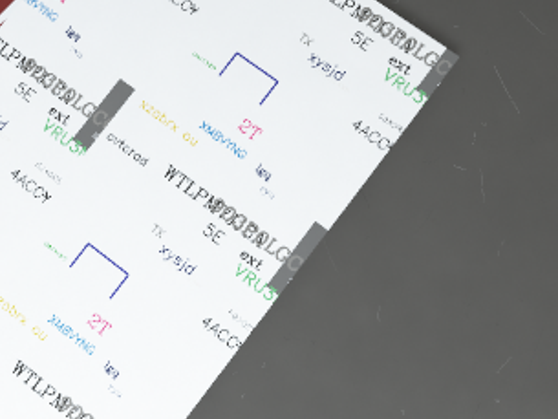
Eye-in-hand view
> distance from camera to the surface at [469, 22]? Use a full sentence.
The distance from the camera to the surface at [469, 22] comes out to 41.5 centimeters.
> distance from camera to the surface at [348, 401]? Use a full sentence.
The distance from the camera to the surface at [348, 401] comes out to 37.7 centimeters.
> distance from camera to the surface at [92, 44]? Use a full sentence.
The distance from the camera to the surface at [92, 44] comes out to 39.5 centimeters.
> distance from camera to the surface at [218, 414]? Use a full sentence.
The distance from the camera to the surface at [218, 414] comes out to 37.1 centimeters.
> distance from camera to the surface at [504, 19]? Use a full sentence.
The distance from the camera to the surface at [504, 19] comes out to 41.6 centimeters.
> distance from camera to the surface at [15, 253]? Use a full sentence.
The distance from the camera to the surface at [15, 253] comes out to 37.3 centimeters.
> What is the depth value of the surface at [205, 96]? Use a full sentence.
The surface at [205, 96] has a depth from the camera of 39.5 centimeters.
> Give the 3D distance separating the surface at [15, 253] and the surface at [205, 96]. Use a full sentence.
Measured in 3D, the distance from the surface at [15, 253] to the surface at [205, 96] is 13.2 centimeters.
